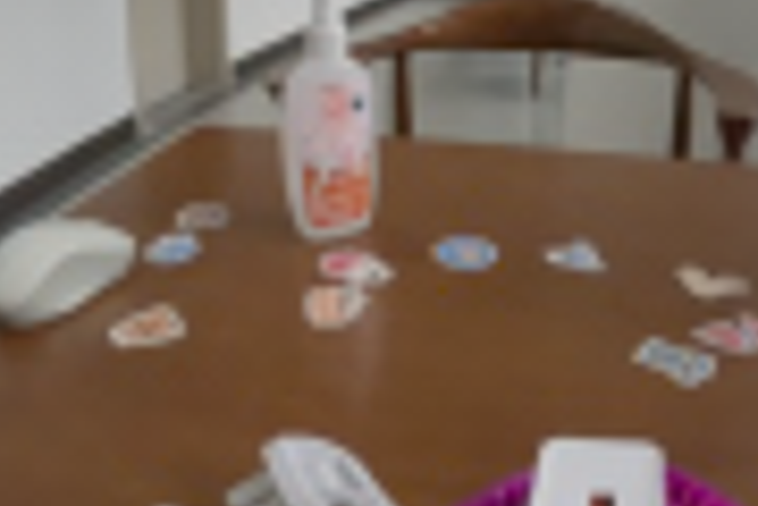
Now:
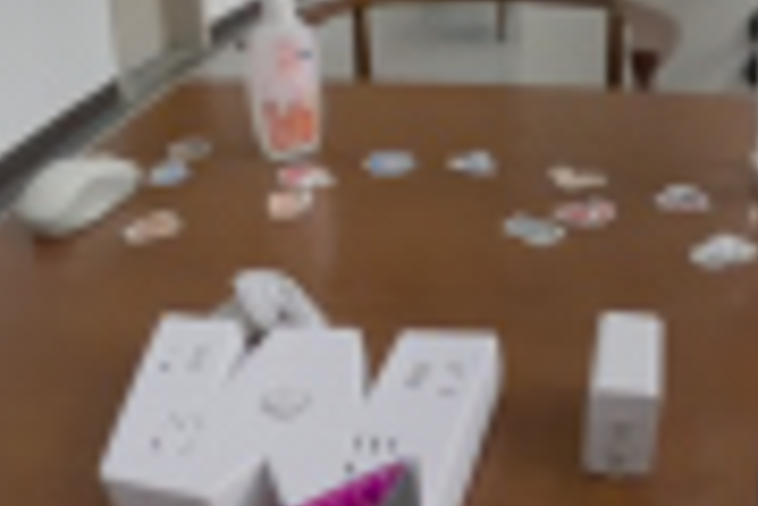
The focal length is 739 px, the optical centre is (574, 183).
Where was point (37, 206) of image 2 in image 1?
[0, 283]
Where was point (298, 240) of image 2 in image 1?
[345, 362]
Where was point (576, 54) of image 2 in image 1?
[636, 117]
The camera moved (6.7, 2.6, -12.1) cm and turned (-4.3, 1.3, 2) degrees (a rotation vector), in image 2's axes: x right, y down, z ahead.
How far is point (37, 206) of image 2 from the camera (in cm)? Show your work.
In image 1: (0, 283)
Lens distortion: too large to triangulate
Estimated depth ≈ 40.9 cm
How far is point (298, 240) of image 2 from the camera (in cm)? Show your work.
In image 1: (345, 362)
Lens distortion: too large to triangulate
Estimated depth ≈ 44.0 cm
